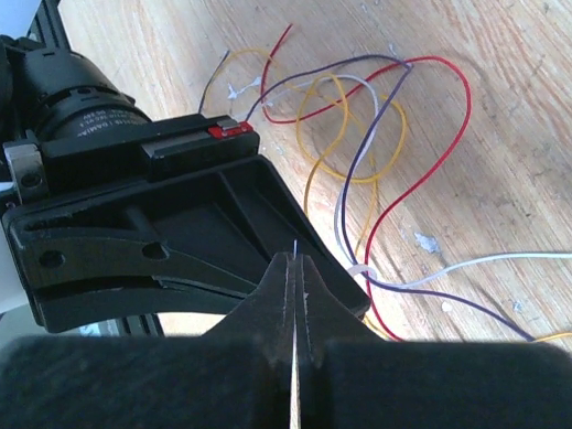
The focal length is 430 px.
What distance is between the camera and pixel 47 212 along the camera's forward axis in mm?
147

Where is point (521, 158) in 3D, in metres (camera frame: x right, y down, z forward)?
(0.116, -0.028, 0.207)

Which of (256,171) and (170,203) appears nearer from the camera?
(170,203)

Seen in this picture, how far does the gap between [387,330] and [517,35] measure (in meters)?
0.172

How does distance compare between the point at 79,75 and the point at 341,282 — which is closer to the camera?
the point at 341,282

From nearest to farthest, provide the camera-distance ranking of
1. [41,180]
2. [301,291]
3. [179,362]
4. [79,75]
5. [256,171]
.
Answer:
1. [179,362]
2. [301,291]
3. [41,180]
4. [256,171]
5. [79,75]

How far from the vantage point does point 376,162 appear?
10.28 inches

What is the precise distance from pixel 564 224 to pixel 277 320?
6.62 inches

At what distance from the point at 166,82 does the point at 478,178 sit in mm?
314

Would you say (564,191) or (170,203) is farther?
(564,191)

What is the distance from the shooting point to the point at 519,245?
0.204 metres

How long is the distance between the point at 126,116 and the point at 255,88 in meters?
0.157

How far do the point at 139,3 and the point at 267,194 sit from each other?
384mm

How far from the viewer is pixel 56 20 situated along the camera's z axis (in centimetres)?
61.7

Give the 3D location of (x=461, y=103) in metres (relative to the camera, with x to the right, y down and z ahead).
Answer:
(0.095, -0.060, 0.229)

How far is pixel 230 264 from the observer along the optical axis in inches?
6.49

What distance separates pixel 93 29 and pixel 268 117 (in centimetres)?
35.1

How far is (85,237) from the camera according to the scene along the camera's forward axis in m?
0.147

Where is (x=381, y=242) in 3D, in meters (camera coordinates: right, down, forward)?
(0.057, 0.016, 0.255)

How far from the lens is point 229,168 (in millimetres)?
181

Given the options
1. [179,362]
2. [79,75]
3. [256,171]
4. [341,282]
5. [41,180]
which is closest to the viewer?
[179,362]

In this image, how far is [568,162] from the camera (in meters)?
0.193

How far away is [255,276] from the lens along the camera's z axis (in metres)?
0.164
